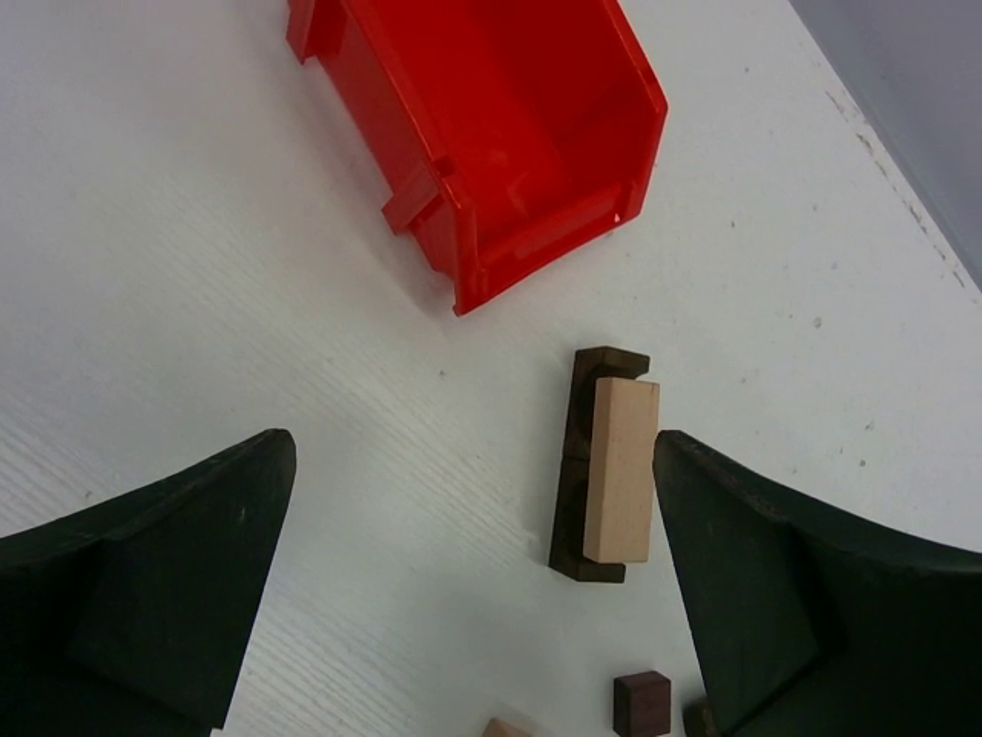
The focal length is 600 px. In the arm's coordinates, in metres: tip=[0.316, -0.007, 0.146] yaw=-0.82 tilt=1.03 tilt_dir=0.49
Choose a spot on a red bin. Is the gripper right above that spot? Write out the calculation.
Red bin: pixel (510, 115)
Going straight down, the gripper lands at: (355, 462)
Gap right in the picture ~ 0.074 m
Gap up in the picture ~ 0.187 m
Picture right, in the arm's axes = (cos(yaw), sin(yaw)) = (cos(-0.82), sin(-0.82)) = (0.682, -0.731)
Picture up, in the arm's axes = (-sin(yaw), cos(yaw)) = (0.731, 0.682)
Move = gap right * picture right + gap up * picture up = 0.074 * (0.682, -0.731) + 0.187 * (0.731, 0.682) = (0.187, 0.073) m
Target = tip + move = (0.316, -0.007) + (0.187, 0.073) = (0.503, 0.066) m
Distance to move = sqrt(0.187**2 + 0.073**2) = 0.201 m
Lined up (within 0.02 m)? 0.201 >= 0.02, so no
